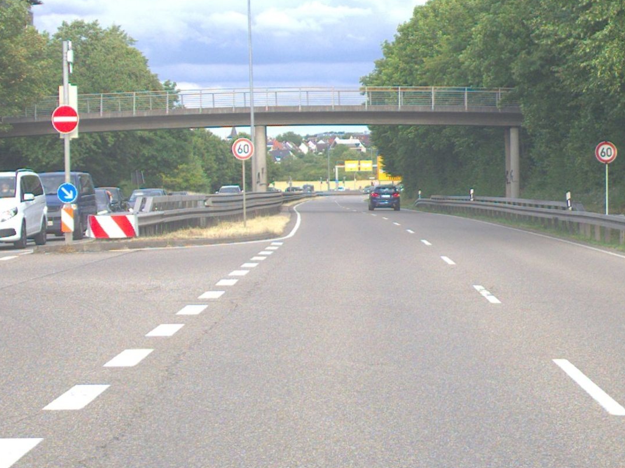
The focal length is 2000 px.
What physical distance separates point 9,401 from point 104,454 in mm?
2904

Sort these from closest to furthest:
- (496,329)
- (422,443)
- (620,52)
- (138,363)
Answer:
(422,443) → (138,363) → (496,329) → (620,52)

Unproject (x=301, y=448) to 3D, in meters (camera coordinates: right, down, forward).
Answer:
(-0.06, 1.22, 11.47)

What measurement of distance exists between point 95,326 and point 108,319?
2.50 feet

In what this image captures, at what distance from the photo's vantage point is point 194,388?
14.6 meters

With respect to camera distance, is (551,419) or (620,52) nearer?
(551,419)

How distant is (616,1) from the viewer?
47204 millimetres

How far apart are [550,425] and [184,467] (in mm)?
2784

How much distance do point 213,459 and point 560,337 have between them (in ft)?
29.8

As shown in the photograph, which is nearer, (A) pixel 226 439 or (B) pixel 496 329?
(A) pixel 226 439

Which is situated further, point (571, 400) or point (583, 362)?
point (583, 362)

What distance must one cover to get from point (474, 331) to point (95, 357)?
176 inches

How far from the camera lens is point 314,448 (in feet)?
37.2

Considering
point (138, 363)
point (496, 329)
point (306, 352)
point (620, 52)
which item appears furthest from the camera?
point (620, 52)

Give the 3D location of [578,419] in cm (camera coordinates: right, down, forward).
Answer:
(170, 118, 1273)

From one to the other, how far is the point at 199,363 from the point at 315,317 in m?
5.23

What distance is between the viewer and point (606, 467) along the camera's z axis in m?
10.7

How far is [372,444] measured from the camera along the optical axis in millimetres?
11477

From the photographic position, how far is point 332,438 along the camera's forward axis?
11.8 metres

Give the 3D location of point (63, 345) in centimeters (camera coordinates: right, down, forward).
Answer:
(-229, 102, 1853)

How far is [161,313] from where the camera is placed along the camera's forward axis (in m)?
22.5

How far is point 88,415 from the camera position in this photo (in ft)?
42.3

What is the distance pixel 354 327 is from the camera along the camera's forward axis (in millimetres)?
20452
